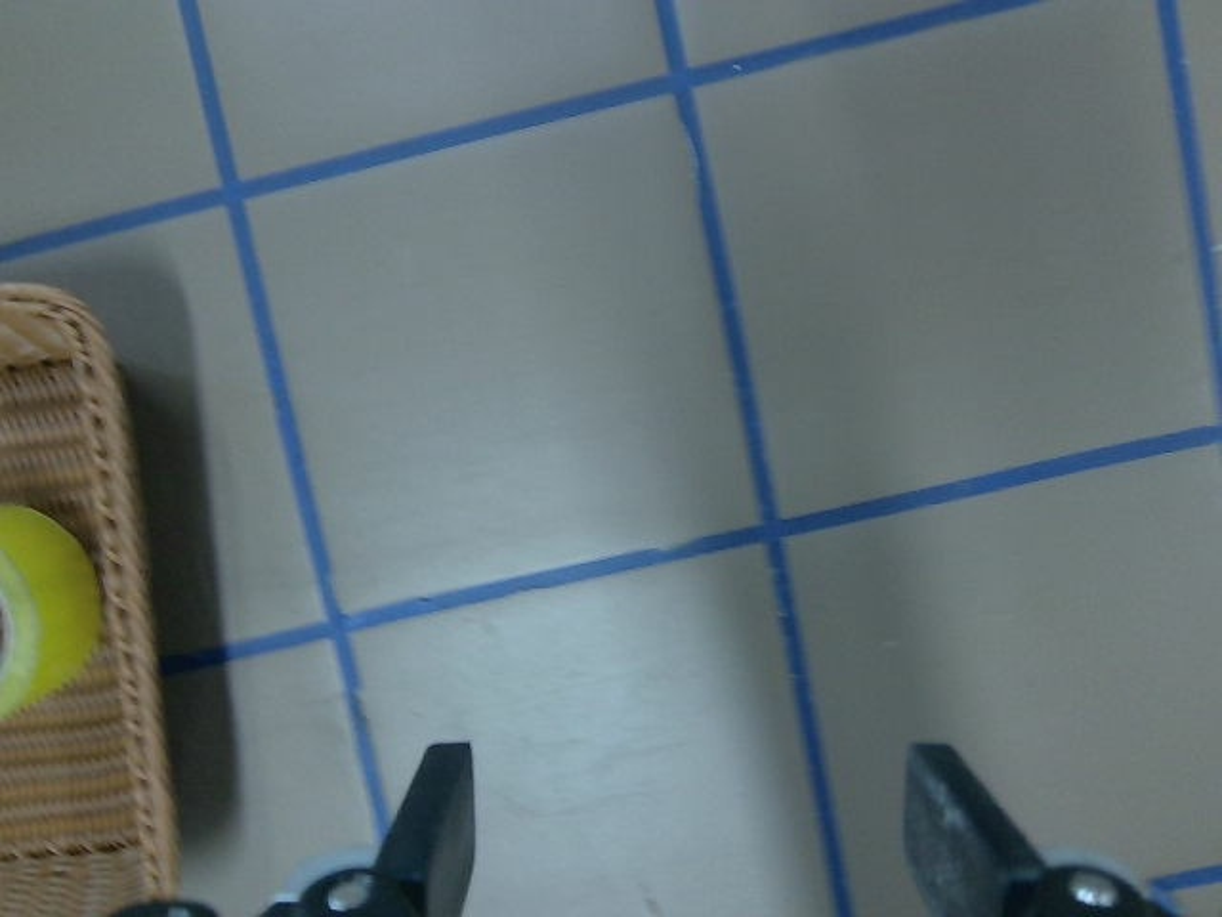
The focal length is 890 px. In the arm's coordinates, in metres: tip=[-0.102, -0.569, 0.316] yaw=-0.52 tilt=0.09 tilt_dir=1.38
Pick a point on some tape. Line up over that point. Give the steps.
Tape: pixel (48, 581)
Spot straight below the gripper: (661, 552)
Gap right in the picture ≈ -0.305 m
Gap up in the picture ≈ -0.005 m
Picture right, in the arm's axes = (cos(yaw), sin(yaw)) = (cos(-0.52), sin(-0.52)) = (0.868, -0.497)
Picture up, in the arm's axes = (-sin(yaw), cos(yaw)) = (0.497, 0.868)
Move = gap right × picture right + gap up × picture up = -0.305 × (0.868, -0.497) + (-0.005) × (0.497, 0.868) = (-0.267, 0.147) m
Goal = tip + move = (-0.102, -0.569) + (-0.267, 0.147) = (-0.369, -0.422) m
Length of the move = √((-0.267)² + 0.147²) = 0.305 m
Lined up already (within 0.02 m)? 0.305 ≥ 0.02, so no
